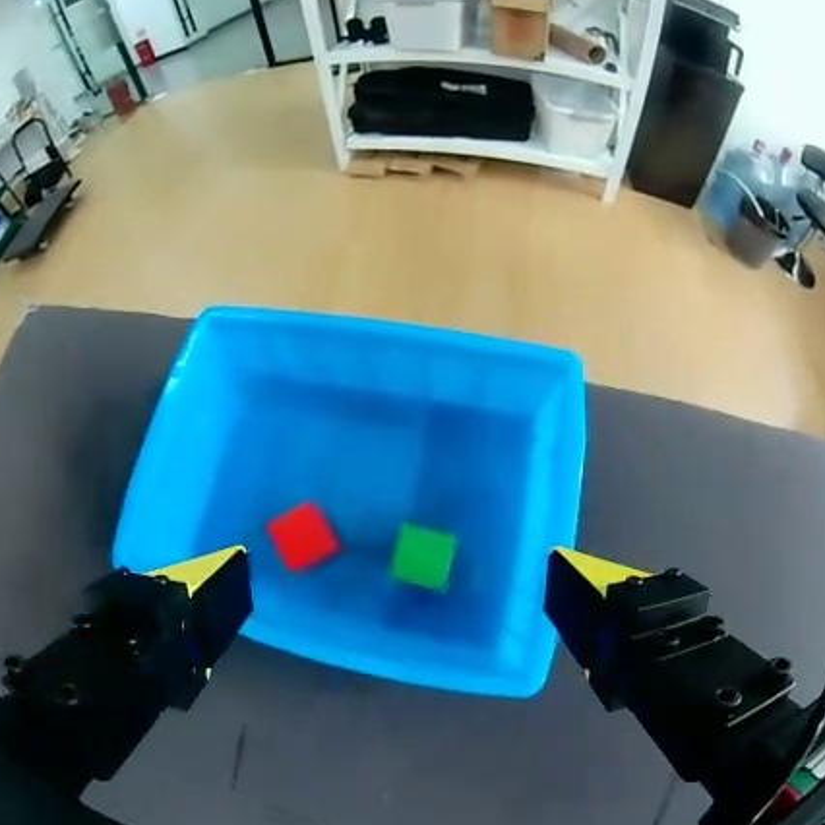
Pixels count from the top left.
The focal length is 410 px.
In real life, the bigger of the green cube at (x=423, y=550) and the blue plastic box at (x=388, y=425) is the blue plastic box.
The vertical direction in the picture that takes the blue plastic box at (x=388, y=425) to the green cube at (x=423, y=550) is down.
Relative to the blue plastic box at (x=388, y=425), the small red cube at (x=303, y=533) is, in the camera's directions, 4.4cm left, 5.8cm down and 5.3cm back.
